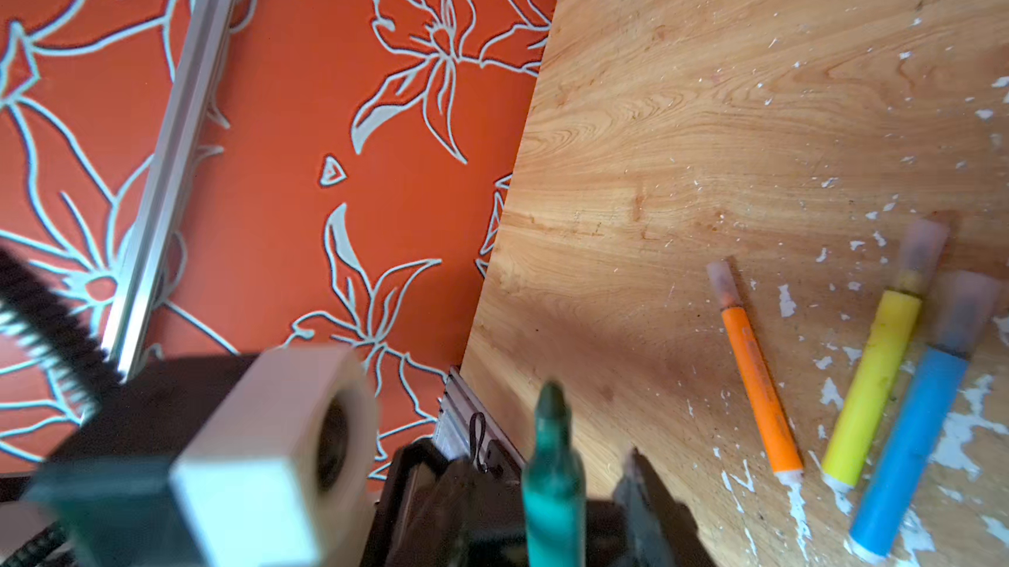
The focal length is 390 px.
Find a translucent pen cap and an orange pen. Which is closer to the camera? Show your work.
Translucent pen cap: pixel (919, 254), depth ~ 19.6 cm
Orange pen: pixel (779, 442), depth ~ 22.6 cm
Compare the depths: 19.6 < 22.6
Closer to the camera: translucent pen cap
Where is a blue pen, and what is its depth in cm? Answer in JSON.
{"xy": [974, 290], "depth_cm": 17.5}
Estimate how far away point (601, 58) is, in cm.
51.0
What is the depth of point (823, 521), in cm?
21.0
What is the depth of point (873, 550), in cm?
18.2
